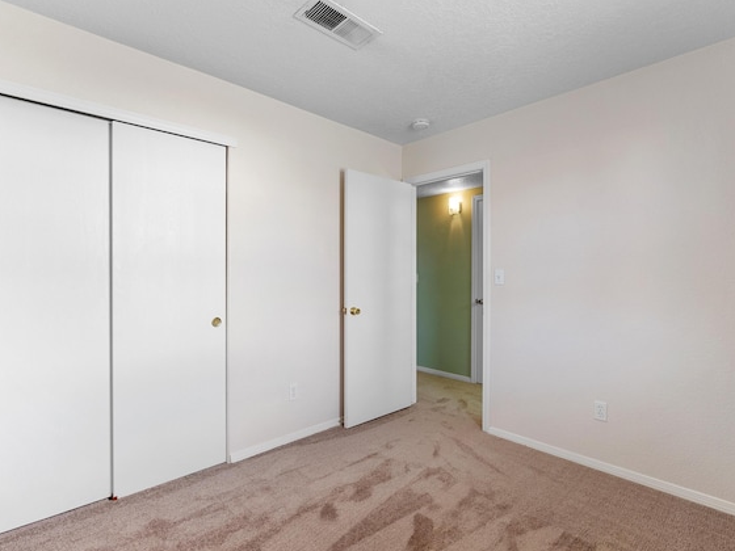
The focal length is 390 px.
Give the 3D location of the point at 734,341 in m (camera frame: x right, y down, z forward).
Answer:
(1.92, 0.35, 2.03)

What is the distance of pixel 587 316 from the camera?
257 centimetres

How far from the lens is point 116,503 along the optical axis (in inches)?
82.9

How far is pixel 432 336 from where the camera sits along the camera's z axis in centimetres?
503

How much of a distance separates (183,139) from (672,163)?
2880 mm

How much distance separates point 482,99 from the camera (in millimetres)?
2743

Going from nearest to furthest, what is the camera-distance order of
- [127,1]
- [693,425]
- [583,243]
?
[127,1]
[693,425]
[583,243]

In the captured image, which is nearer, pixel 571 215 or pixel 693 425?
pixel 693 425

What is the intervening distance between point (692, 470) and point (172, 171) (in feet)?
11.2

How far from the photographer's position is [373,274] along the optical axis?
336 centimetres

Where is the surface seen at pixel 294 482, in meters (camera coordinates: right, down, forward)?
(-0.43, 1.23, 2.32)

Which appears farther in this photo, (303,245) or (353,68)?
(303,245)

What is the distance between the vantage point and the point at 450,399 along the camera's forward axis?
391 cm

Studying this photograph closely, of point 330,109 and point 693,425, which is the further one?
point 330,109

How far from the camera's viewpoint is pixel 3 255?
183 cm

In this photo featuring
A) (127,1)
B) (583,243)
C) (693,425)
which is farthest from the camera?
(583,243)

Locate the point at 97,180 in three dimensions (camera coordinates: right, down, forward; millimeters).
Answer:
(-1448, -511, 2098)

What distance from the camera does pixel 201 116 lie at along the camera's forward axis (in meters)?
2.46

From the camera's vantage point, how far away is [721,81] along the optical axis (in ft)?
6.77

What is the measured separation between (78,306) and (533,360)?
9.41 ft

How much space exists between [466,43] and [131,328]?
2413mm

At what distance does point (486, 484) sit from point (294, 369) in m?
1.50

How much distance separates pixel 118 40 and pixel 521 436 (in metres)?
3.58
